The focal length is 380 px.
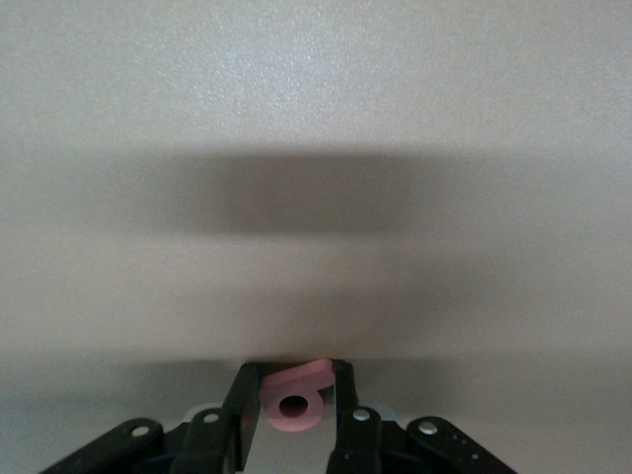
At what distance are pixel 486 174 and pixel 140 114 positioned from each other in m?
0.122

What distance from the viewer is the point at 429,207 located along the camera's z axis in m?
0.140

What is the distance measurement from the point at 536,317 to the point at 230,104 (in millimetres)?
143

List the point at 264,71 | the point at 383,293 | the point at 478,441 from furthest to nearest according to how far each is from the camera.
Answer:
the point at 478,441 → the point at 383,293 → the point at 264,71

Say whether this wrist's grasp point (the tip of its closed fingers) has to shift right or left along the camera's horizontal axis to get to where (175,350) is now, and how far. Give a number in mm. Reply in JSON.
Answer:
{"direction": "left", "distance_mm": 47}

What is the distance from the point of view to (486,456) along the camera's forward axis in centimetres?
9.7

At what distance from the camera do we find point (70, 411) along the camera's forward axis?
0.519 feet

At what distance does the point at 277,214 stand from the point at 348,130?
0.126 feet

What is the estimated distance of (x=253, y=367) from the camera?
6.02 inches

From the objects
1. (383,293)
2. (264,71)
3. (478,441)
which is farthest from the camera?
(478,441)

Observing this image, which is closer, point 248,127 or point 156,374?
point 248,127

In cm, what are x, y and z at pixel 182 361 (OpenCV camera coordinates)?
(-5.5, 4.9, 15.4)

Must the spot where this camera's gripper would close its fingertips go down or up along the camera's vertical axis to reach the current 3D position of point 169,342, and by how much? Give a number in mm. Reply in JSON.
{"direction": "up", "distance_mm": 22}

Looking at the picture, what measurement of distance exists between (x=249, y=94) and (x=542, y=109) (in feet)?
0.330

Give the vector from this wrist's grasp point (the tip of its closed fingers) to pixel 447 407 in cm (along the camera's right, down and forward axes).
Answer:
(6.6, 1.0, 0.0)

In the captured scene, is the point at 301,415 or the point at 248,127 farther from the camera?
the point at 301,415

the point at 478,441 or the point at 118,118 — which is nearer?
the point at 118,118

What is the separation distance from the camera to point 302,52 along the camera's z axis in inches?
4.87

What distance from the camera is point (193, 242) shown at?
14.0 cm

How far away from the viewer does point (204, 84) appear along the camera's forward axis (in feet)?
0.411

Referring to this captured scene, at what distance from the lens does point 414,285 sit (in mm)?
148

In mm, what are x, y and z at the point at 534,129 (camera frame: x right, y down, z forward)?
(76, -39, 133)

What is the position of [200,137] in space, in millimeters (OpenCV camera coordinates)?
(-40, -35, 130)

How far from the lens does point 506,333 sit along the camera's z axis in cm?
15.5

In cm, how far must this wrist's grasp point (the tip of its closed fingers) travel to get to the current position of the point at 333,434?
2.8

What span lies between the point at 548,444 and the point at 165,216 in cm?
19.2

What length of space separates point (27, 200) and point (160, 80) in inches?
2.54
